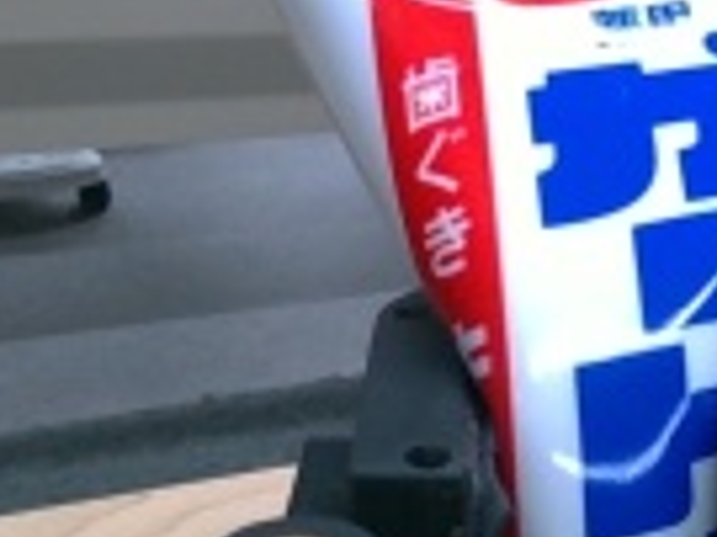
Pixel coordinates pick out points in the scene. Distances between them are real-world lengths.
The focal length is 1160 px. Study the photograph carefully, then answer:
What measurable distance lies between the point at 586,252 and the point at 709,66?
0.056ft

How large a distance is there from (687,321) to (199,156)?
7.272 feet

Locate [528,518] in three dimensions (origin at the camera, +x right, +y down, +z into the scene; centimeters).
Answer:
(1.3, 1.9, 8.4)

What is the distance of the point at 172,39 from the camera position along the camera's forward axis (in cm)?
139.2

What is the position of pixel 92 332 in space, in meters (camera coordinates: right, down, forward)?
(-0.376, 0.093, 1.694)

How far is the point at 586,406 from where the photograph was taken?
0.09 meters

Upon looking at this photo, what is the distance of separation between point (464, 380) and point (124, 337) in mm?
1639

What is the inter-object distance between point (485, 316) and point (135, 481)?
1.37 m

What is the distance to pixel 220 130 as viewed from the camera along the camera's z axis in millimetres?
1463

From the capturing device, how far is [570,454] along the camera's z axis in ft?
0.28

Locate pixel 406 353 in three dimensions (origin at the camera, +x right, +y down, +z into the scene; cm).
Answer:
(0.4, 0.7, 9.1)

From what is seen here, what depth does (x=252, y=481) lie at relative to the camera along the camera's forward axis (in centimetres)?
43.5

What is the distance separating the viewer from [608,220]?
86 mm

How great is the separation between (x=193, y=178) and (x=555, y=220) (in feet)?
6.94

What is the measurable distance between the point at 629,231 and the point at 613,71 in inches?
0.47

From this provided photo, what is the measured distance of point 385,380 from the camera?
0.09 metres

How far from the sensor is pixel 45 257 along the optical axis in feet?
6.19

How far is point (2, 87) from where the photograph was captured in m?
1.36
